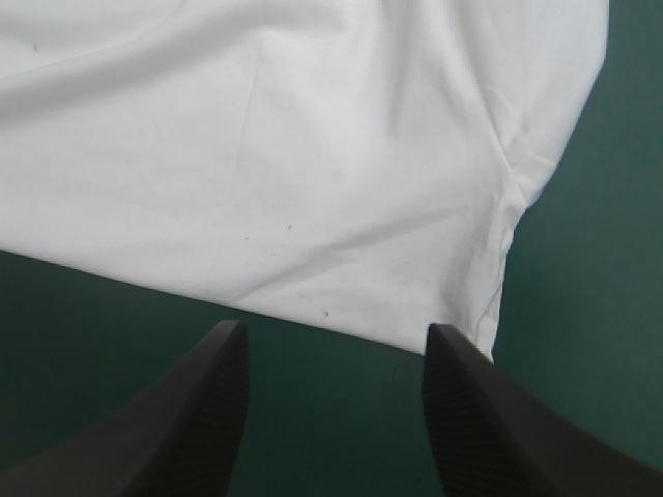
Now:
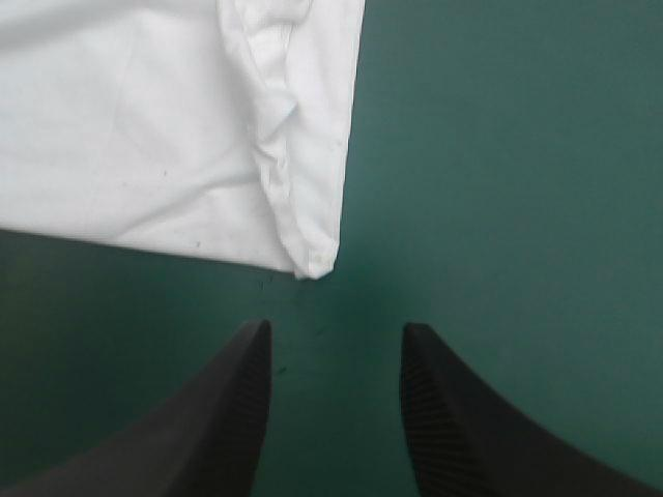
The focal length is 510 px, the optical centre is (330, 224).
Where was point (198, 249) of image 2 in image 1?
[326, 319]
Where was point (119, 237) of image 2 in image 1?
[240, 299]
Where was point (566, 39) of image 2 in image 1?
out of view
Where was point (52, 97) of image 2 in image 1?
[171, 138]
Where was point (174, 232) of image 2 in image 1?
[299, 297]
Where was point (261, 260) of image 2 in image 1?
[400, 340]
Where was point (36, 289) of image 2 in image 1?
[158, 348]
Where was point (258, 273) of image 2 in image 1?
[396, 355]
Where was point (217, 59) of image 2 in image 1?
[351, 88]
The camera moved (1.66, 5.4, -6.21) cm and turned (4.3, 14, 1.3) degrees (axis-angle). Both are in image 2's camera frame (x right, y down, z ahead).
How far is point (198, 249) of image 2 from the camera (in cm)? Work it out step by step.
Match in image 1: (326, 319)
Lens distortion: small
Without the rotation = (326, 319) rotated by (-4.3, -14, -1.3) degrees = (200, 365)
Parallax in y = 365 − 249 = 116 px
Pixels from centre = 365 − 224 = 141 px
Depth = (focal length × move down − pixels from centre × move ahead) / parallax = (510 × 5.4 − 141 × (-6.21)) / 116 = (2754 − (-875.61)) / 116 = 3629.61 / 116 = 31.3 cm
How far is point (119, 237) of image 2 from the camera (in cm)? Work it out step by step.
Match in image 1: (240, 299)
Lens distortion: small
Without the rotation = (240, 299) rotated by (-4.3, -14, -1.3) degrees = (103, 350)
Parallax in y = 350 − 237 = 113 px
Pixels from centre = 350 − 224 = 126 px
Depth = (focal length × move down − pixels from centre × move ahead) / parallax = (510 × 5.4 − 126 × (-6.21)) / 113 = (2754 − (-782.46)) / 113 = 3536.46 / 113 = 31.3 cm
